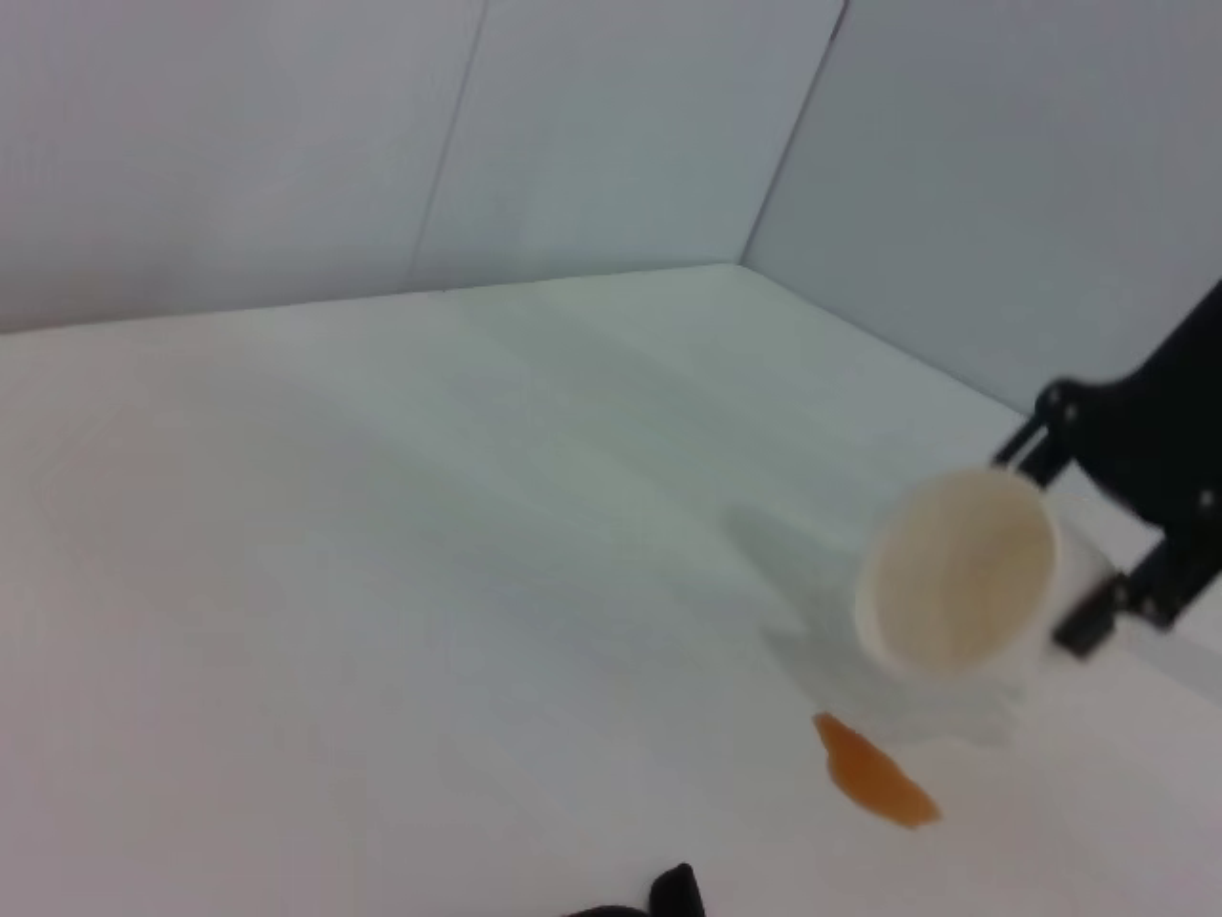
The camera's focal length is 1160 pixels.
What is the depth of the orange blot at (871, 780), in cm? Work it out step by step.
True span: about 4.7 cm
Opposite edges: (814, 725), (920, 826)
Span in pixels = sqrt((920 - 814)^2 + (826 - 725)^2) = 146 px
Distance from the camera = focal length * true span / span in pixels = 1160 * 4.7 / 146 = 37.3 cm
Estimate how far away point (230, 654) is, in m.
0.325
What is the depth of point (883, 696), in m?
0.440
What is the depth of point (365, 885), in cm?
27.5
